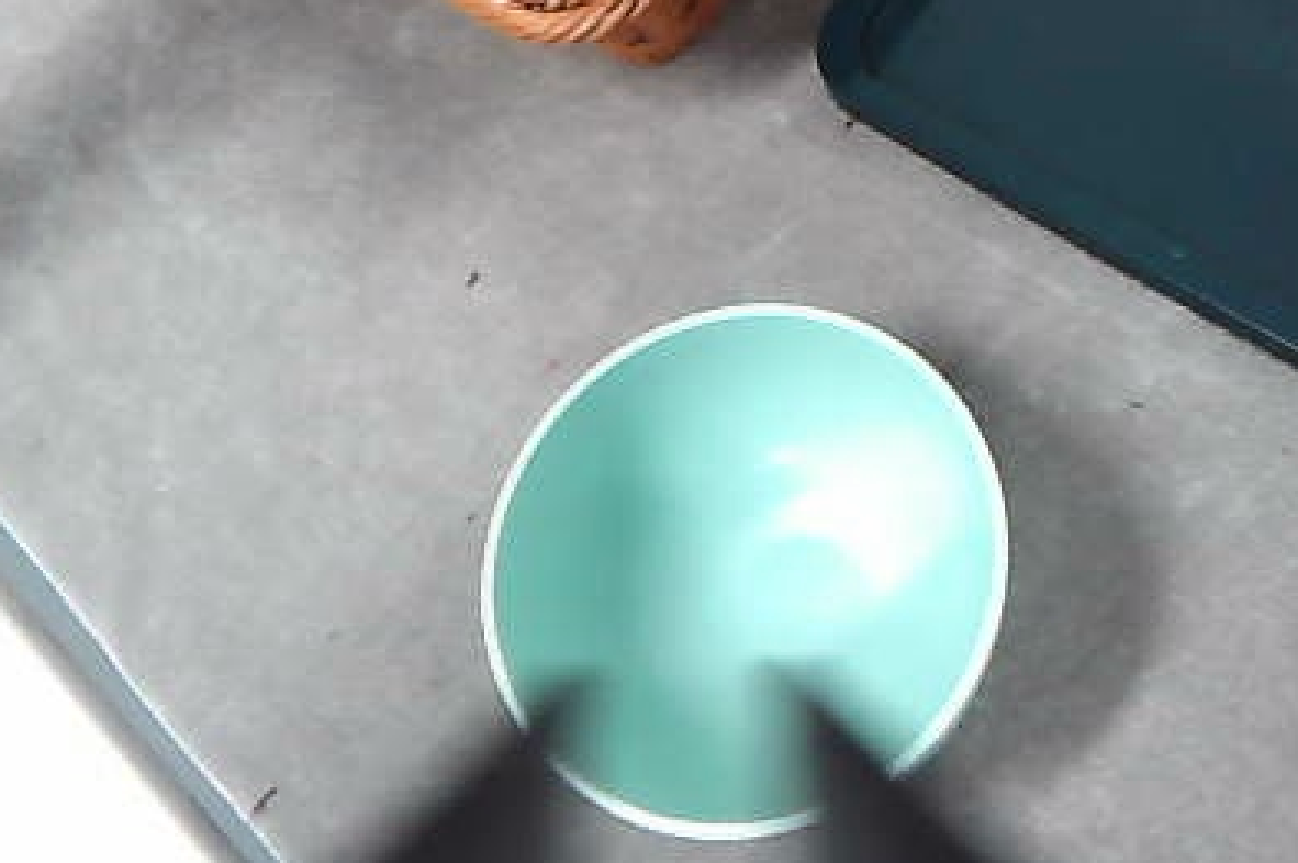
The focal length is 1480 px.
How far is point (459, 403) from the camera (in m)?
0.43
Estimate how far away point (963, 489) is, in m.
0.33
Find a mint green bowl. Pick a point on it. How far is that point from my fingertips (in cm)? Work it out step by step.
Where the fingertips would meet: pixel (687, 711), depth ≈ 12.3 cm
Mint green bowl: pixel (746, 558), depth ≈ 37.7 cm
Forward = object depth - fingertip depth = 37.7 - 12.3 = 25.4 cm
Right of the fingertips ≈ 1.7 cm
Down from the fingertips ≈ 2.2 cm
Distance = sqrt(forward^2 + right^2 + down^2) = sqrt(25.4^2 + 1.7^2 + 2.2^2) = 25.6 cm
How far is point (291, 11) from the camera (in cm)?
52.5
